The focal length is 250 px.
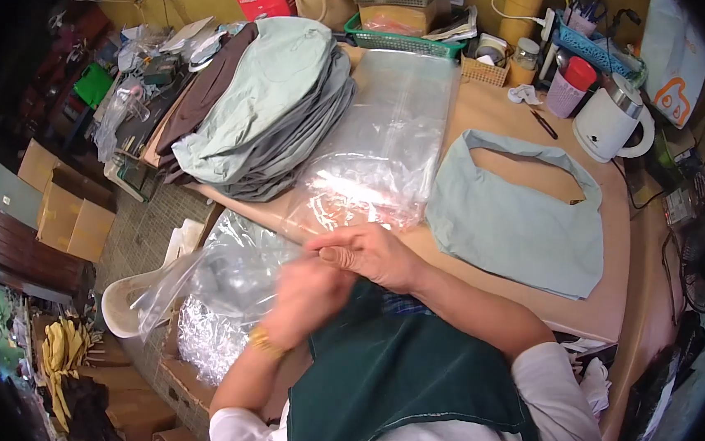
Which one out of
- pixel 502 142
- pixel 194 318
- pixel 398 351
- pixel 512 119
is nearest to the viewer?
pixel 398 351

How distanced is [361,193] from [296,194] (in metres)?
0.128

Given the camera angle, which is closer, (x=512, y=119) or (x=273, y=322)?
(x=273, y=322)

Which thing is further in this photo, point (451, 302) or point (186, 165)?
point (186, 165)

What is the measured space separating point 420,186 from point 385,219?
9.2 centimetres

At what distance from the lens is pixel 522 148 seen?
0.408 metres

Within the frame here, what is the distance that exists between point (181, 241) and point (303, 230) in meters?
0.823

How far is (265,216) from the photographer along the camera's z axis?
0.496m

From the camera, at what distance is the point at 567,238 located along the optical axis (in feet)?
1.136

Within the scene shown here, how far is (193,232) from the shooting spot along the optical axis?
94.7cm

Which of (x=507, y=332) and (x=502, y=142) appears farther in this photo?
(x=502, y=142)

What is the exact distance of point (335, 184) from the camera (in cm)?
47.3

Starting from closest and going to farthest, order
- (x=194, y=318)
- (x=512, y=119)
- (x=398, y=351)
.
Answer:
(x=398, y=351) → (x=512, y=119) → (x=194, y=318)

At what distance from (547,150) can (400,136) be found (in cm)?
32.2

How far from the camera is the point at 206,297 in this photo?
62.3cm

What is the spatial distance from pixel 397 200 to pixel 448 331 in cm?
24.5

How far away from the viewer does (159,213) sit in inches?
61.23

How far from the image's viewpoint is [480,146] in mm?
459

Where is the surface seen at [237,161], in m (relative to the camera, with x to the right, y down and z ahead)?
(-0.190, -0.096, 0.379)

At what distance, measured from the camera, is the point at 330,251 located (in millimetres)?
241

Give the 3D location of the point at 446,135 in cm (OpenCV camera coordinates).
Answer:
(19.3, -17.5, 47.6)

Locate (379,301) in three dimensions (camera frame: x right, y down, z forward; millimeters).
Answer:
(48, 146, 442)

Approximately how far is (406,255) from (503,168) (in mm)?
367
